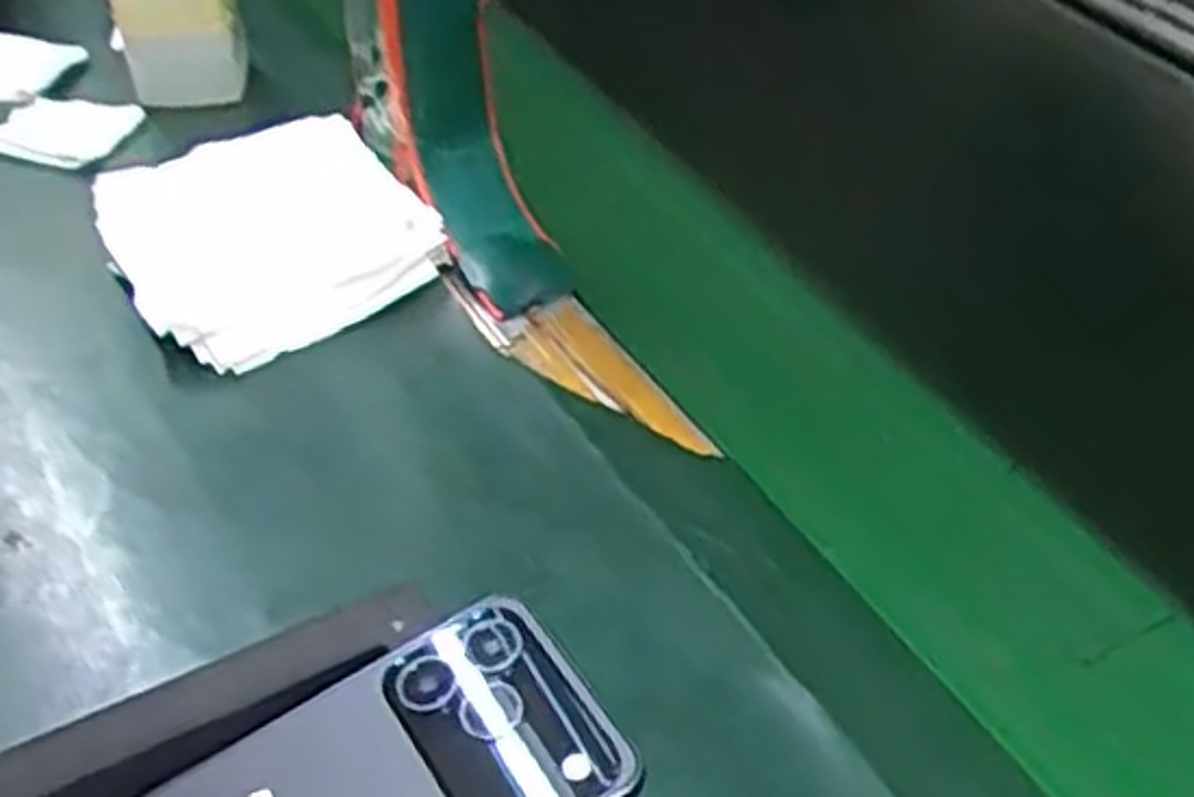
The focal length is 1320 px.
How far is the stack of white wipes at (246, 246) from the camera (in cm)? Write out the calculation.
Opposite edges: (132, 304), (438, 214)
Physical size ≈ 13.0 cm
Apparent size = √((438 − 132)² + (304 − 214)²) = 319 px
Depth = focal length × physical size ÷ apparent size = 1320 × 13.0 ÷ 319 = 53.8 cm
